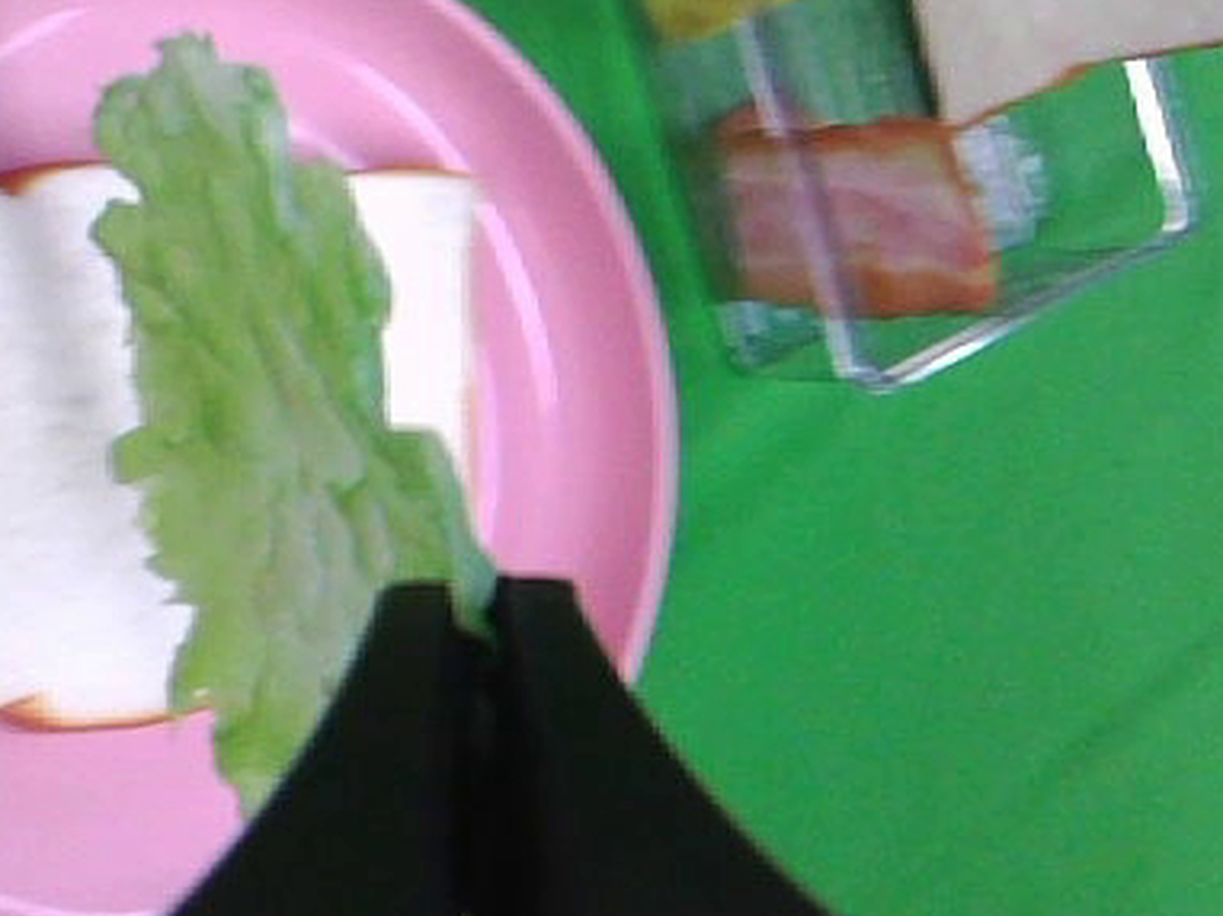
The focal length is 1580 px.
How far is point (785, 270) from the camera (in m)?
0.371
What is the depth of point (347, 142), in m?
0.332
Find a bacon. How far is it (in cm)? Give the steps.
Position in the image: (907, 222)
Endpoints: (851, 302), (860, 126)
Size in pixels = √((860 − 851)² + (302 − 126)²) = 176 px
Physical size ≈ 4.0 cm
Distance = focal length × physical size ÷ size in pixels = 1580 × 4.0 ÷ 176 = 35.9 cm
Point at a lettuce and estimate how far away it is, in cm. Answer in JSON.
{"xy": [254, 219], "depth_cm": 15.5}
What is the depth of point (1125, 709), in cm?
45.9
